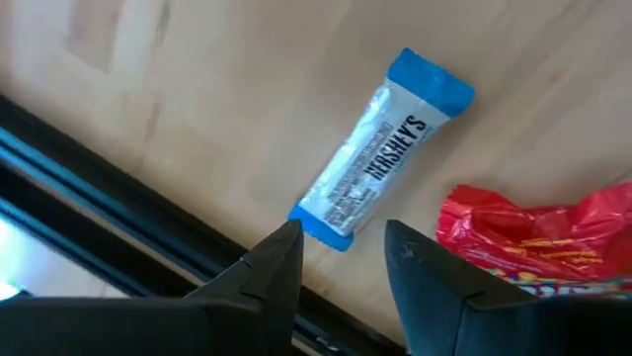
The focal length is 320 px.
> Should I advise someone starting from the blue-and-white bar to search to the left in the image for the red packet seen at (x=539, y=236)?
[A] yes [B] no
B
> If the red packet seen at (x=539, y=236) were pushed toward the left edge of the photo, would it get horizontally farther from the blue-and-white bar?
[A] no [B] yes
A
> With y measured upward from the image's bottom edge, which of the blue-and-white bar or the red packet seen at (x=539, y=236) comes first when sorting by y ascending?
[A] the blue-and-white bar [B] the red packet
B
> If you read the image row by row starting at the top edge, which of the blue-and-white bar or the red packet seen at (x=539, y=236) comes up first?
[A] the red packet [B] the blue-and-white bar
B
